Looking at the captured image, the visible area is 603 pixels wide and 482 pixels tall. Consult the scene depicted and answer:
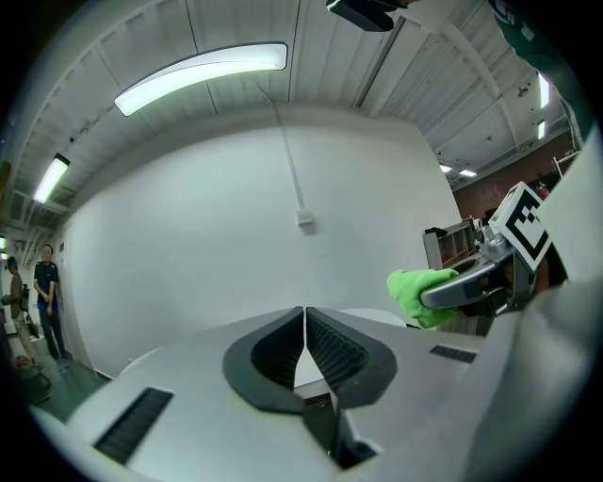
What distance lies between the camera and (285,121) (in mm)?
998

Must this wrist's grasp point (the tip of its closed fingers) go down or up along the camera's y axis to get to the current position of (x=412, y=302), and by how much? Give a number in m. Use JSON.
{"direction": "down", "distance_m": 0.035}

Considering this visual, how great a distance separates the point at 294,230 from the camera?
86.0 cm

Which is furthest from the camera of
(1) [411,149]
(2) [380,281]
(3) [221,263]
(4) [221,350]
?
(1) [411,149]

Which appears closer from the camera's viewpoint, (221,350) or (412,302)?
(221,350)

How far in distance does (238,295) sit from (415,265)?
4.193 ft

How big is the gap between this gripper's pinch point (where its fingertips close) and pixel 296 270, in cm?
72.5

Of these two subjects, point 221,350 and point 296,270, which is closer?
point 221,350

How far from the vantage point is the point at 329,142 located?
1.014 metres

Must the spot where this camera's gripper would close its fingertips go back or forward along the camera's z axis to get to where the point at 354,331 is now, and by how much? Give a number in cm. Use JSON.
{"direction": "back", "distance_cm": 4.0}

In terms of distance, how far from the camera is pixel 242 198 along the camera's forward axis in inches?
33.33

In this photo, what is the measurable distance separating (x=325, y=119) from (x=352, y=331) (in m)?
1.545

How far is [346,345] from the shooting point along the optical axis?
62mm

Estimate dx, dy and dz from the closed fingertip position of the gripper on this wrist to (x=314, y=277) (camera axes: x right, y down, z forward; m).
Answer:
(0.058, 0.168, 0.720)

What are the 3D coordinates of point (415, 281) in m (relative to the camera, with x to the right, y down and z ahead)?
(0.154, 0.058, 0.163)

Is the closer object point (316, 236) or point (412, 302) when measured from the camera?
point (412, 302)

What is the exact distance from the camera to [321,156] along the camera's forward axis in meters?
0.977

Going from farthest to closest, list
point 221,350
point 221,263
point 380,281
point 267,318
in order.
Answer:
point 380,281 > point 221,263 > point 267,318 > point 221,350

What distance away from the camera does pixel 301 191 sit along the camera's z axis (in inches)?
35.67

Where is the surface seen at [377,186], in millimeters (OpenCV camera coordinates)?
(580, -419, 1005)

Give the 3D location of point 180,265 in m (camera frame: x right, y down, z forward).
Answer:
(-0.768, 0.162, 0.723)

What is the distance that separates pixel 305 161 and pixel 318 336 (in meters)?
1.073

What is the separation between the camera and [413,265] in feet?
3.107

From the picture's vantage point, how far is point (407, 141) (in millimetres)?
1209

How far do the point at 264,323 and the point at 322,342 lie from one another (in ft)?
0.132

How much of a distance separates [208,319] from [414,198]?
5.951 feet

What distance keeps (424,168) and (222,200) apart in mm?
1932
